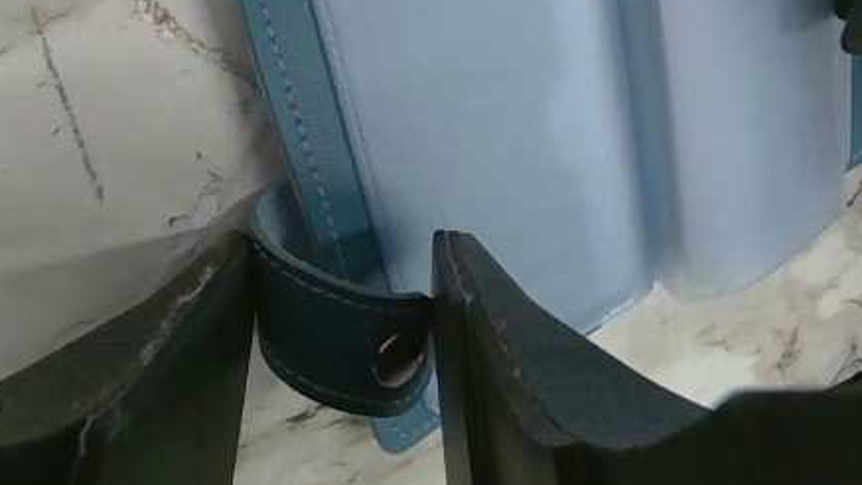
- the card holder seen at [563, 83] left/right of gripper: right
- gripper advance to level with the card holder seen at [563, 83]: 3.4 centimeters
